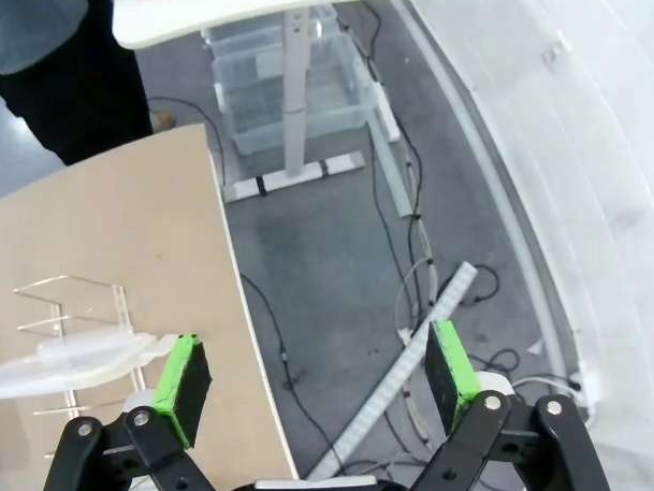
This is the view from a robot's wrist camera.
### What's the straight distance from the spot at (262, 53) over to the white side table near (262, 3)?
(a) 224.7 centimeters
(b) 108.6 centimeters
b

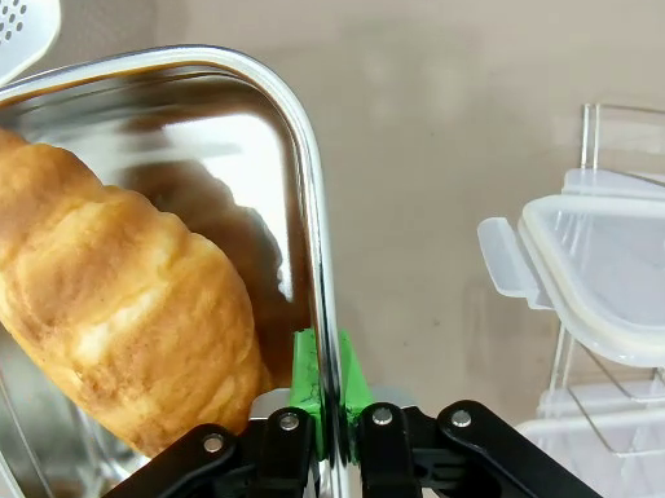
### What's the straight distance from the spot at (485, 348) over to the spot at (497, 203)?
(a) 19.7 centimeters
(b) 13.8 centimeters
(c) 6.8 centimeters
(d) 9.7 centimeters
d

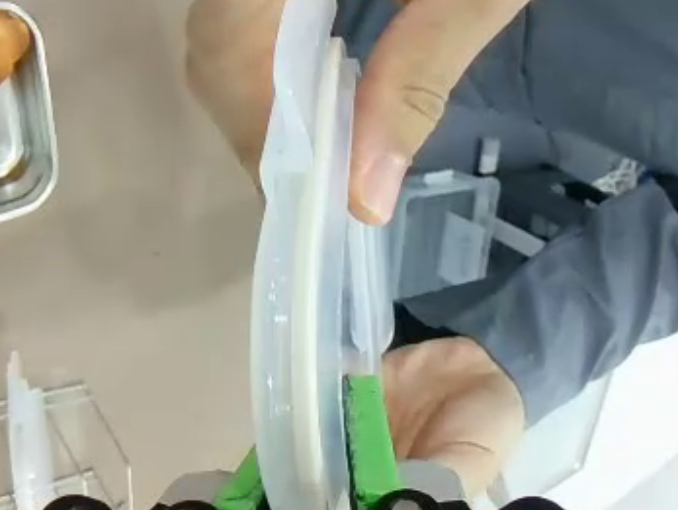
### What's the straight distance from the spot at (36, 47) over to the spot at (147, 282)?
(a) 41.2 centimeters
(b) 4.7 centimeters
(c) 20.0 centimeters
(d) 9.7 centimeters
c

